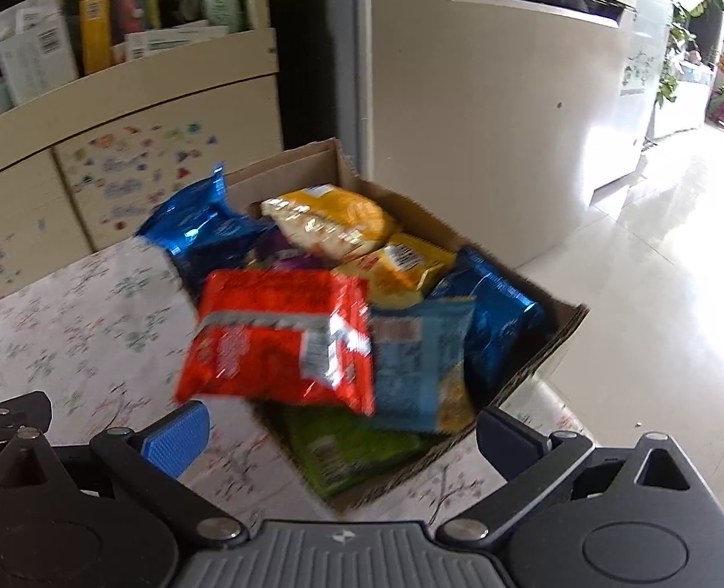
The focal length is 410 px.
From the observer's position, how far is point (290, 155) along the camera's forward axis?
0.373m

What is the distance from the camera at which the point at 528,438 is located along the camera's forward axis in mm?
93

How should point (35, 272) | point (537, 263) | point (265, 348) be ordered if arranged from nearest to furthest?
point (265, 348) < point (35, 272) < point (537, 263)

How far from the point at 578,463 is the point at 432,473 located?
0.189 metres

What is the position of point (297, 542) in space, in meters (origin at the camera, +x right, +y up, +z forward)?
(-0.009, -0.037, 0.053)

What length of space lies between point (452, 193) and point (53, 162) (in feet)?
1.660

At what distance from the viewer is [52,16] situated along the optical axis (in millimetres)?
254

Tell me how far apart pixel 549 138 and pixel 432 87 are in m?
0.275

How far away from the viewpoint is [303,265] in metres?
0.314

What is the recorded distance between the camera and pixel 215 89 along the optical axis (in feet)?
1.331

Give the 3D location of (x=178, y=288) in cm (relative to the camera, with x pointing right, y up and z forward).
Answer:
(-17.6, 0.6, 37.4)

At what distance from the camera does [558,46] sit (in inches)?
19.08

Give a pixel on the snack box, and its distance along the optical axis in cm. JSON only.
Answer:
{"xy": [541, 359], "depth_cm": 20.2}

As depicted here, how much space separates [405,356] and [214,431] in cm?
14.1

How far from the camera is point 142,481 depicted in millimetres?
64

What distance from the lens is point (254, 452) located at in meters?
0.253

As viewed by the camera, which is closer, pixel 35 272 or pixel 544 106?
pixel 35 272

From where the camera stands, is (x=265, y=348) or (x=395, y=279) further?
(x=395, y=279)
